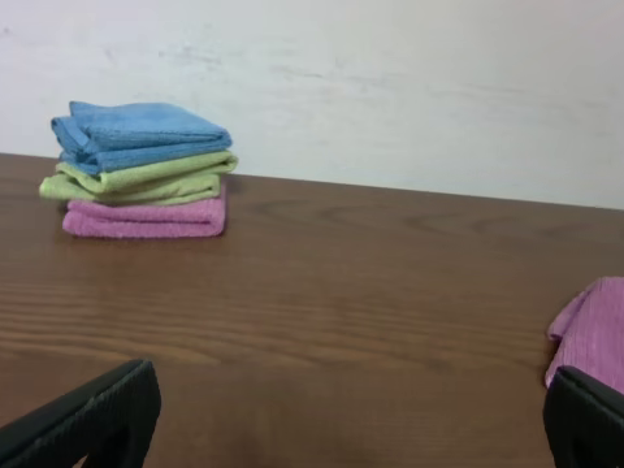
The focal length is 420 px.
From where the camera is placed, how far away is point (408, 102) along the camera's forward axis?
2.007 feet

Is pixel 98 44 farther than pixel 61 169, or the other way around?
pixel 98 44

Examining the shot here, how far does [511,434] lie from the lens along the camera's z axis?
0.923 ft

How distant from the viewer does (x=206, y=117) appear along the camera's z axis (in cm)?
62.6

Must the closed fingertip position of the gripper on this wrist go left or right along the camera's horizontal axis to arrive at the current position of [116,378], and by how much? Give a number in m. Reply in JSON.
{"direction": "left", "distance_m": 0.045}

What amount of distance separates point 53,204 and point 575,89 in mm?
720

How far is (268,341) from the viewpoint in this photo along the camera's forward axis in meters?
0.34

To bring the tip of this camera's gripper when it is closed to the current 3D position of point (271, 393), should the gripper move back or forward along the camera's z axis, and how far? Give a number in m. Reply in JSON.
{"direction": "forward", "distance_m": 0.205}

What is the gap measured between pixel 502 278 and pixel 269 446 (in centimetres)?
31.0

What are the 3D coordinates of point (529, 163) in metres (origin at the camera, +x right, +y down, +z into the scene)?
(0.348, -0.113, 0.645)

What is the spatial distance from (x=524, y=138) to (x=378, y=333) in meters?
0.45

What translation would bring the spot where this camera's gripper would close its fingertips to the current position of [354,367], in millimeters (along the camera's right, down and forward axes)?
(26, 69, 231)

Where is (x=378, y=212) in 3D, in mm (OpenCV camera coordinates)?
(91, -29, 564)

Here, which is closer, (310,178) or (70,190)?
(70,190)

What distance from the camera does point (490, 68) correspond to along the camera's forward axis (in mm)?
590

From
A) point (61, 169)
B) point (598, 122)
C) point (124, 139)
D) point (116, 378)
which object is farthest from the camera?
point (598, 122)

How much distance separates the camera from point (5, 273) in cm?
39.3

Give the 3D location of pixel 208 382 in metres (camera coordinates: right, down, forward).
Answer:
(-0.072, 0.105, 0.304)

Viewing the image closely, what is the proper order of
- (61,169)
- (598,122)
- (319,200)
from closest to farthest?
(61,169), (319,200), (598,122)

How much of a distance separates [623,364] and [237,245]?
1.222 ft

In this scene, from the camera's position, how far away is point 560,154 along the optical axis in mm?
639

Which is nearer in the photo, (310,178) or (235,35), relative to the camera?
(235,35)

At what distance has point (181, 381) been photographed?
0.997 feet

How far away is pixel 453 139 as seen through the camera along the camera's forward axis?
0.63m

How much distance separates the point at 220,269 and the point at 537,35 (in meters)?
0.54

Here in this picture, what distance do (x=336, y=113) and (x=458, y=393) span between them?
0.44m

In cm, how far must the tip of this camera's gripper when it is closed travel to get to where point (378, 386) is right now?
23.4
